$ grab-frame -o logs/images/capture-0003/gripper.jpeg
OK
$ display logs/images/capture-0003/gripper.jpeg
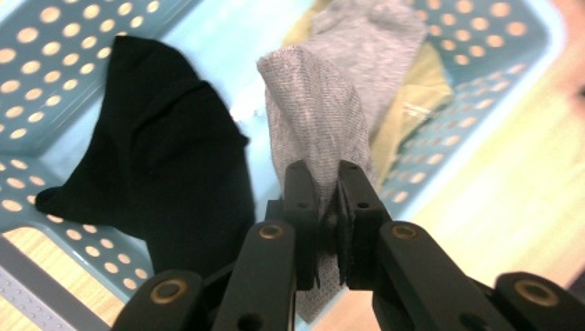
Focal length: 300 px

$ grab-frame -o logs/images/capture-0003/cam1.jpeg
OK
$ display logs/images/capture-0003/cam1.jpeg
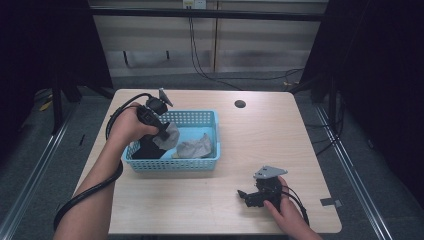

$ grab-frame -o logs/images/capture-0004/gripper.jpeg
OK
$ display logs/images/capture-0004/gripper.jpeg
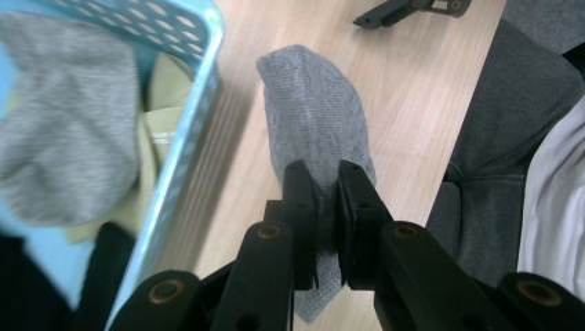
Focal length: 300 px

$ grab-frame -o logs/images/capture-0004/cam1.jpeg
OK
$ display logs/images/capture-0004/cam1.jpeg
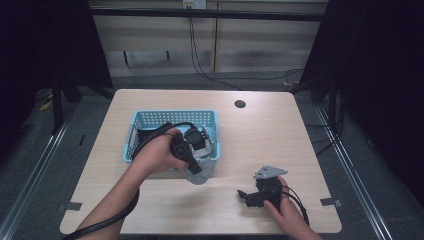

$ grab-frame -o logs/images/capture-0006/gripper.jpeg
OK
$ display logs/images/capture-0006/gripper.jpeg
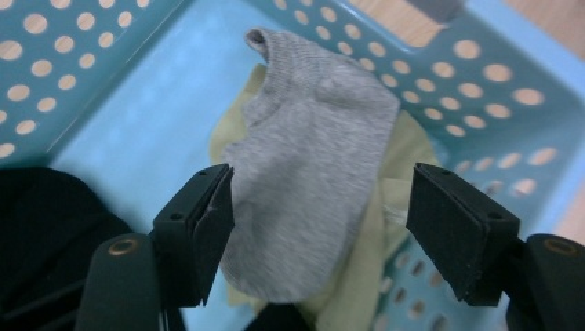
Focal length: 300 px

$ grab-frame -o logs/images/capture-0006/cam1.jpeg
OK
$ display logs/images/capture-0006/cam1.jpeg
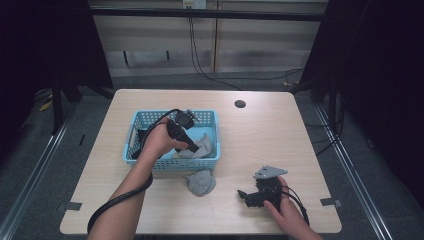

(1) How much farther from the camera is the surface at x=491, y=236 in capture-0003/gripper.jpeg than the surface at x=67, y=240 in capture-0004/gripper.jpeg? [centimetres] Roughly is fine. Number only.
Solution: 5
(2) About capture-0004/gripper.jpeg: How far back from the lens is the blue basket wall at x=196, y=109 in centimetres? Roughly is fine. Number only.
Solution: 14
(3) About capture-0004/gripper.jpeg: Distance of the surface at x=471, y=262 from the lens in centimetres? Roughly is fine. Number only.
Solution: 34
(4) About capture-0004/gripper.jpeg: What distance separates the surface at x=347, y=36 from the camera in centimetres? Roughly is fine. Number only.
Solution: 24
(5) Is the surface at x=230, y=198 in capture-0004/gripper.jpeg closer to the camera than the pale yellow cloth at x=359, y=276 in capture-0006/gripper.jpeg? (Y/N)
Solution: N
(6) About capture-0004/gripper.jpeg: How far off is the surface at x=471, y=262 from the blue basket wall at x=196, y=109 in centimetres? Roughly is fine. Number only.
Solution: 35
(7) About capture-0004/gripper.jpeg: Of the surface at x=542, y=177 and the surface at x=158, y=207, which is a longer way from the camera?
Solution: surface at x=542, y=177
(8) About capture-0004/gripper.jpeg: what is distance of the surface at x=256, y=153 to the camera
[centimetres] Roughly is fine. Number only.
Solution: 23
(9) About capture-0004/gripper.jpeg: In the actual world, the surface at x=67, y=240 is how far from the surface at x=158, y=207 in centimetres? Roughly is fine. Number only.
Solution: 12
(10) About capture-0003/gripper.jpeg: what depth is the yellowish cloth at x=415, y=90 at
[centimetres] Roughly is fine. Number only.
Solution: 21
